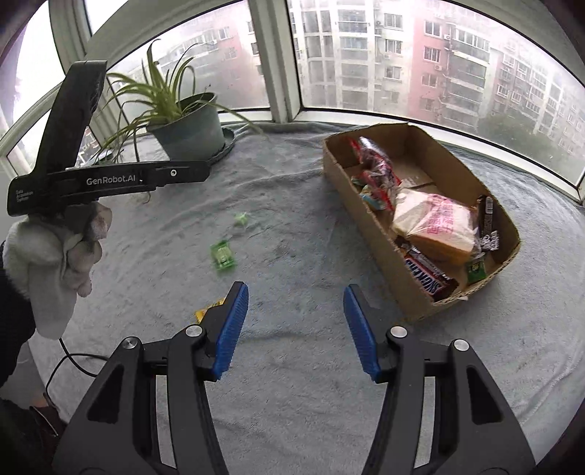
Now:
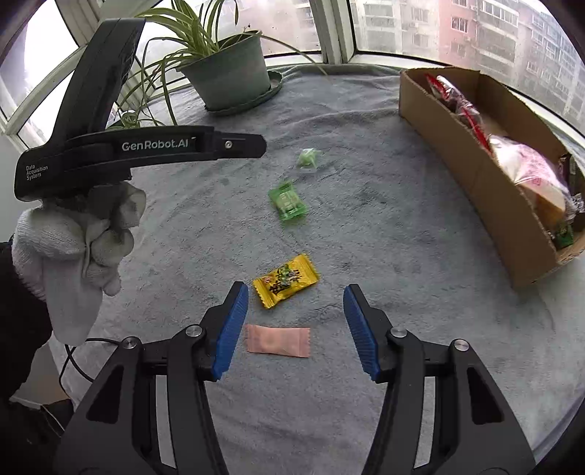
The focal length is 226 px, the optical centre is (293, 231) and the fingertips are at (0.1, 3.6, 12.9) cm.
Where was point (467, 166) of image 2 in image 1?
[363, 224]
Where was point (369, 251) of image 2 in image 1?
[277, 294]
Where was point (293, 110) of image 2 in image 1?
[237, 172]
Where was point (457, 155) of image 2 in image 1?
[357, 215]
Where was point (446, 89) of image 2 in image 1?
[363, 151]
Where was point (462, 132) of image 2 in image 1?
[356, 198]
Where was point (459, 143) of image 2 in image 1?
[357, 206]
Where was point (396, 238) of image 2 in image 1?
[299, 284]
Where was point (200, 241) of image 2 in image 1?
[162, 282]
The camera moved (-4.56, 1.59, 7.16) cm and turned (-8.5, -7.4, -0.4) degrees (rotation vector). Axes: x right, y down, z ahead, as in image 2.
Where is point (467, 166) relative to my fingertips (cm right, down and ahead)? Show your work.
In image 1: (363, 224)
Lens distortion: too large to triangulate
Depth ≈ 14.7 cm
Right of the camera ≈ 15.0 cm
Down from the camera ≈ -5.7 cm
From the fingertips = (right, down, depth) - fingertips = (15.0, -5.7, 14.7) - (0.1, 3.6, 12.9) = (14.9, -9.3, 1.8) cm
Between the fingers? no
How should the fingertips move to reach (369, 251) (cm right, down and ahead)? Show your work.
In image 1: (277, 294)
Lens distortion: small
Without the rotation = (277, 294) rotated by (8.5, 7.4, 0.4) degrees = (306, 259)
Disparity in x = 306 - 369 = -63 px
Pixels from centre = 306 - 293 = 13 px
Depth = (focal length * move right - pixels from centre * move ahead) / disparity = (226 * (-4.56) - 13 * 7.16) / (-63) = (-1030.56 - 93.08) / (-63) = -1123.64 / (-63) = 17.8 cm
Right of the camera ≈ 6.2 cm
Down from the camera ≈ 1.6 cm
From the fingertips = (right, down, depth) - fingertips = (6.2, 1.6, 17.8) - (0.1, 3.6, 12.9) = (6.1, -2.0, 4.9) cm
Between the fingers? no
